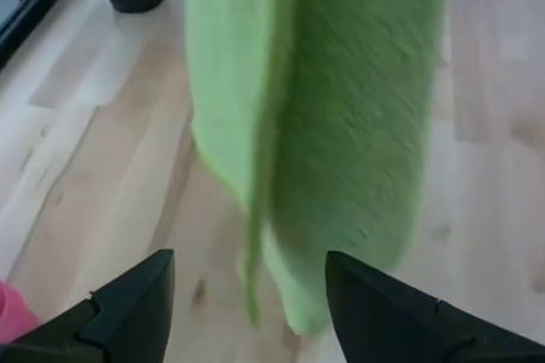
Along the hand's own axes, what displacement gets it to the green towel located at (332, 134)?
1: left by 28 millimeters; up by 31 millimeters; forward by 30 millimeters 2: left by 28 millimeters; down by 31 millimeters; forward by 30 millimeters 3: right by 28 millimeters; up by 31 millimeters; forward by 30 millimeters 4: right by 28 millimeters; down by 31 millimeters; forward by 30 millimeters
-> 3
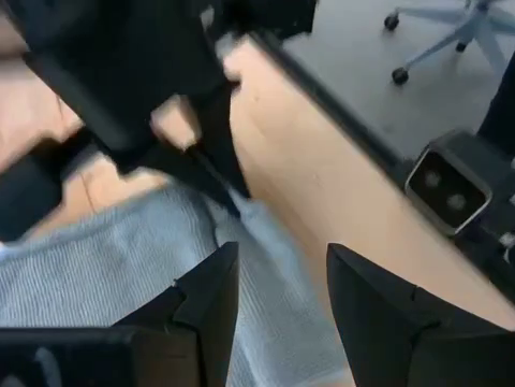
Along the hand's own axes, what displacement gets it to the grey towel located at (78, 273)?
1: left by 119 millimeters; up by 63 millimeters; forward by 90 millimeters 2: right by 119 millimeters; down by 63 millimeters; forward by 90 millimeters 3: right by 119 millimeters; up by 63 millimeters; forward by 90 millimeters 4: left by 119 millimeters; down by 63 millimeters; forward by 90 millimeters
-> 4
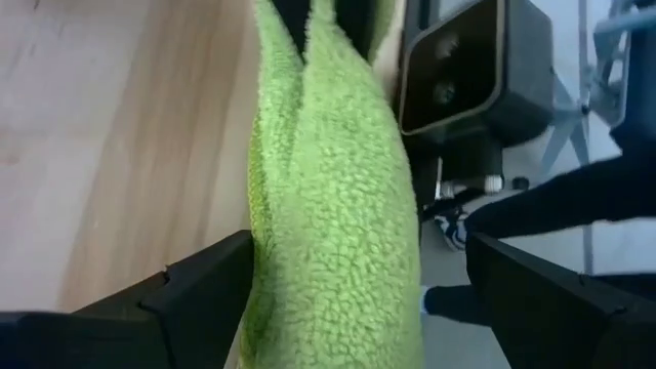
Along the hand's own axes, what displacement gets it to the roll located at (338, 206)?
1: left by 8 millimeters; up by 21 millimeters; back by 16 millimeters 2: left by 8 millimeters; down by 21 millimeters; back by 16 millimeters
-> 1
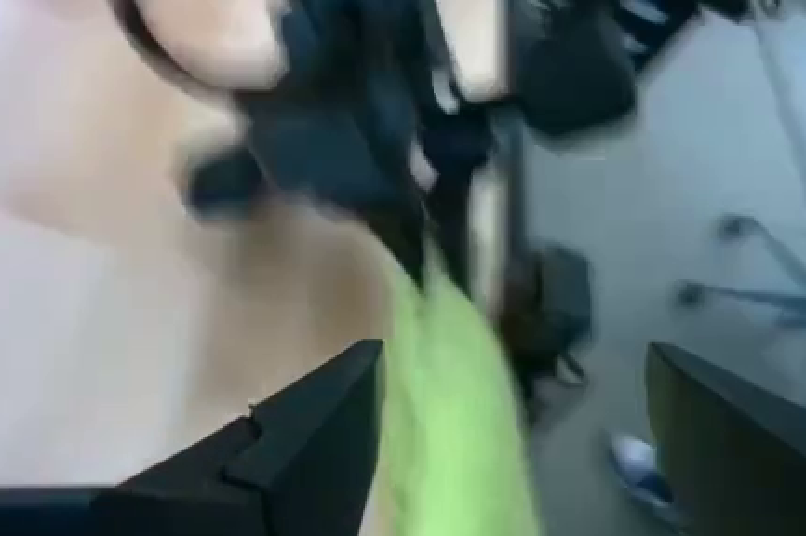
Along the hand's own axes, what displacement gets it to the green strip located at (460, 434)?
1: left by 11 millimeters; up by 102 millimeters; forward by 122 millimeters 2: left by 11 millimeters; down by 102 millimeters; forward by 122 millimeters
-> 2
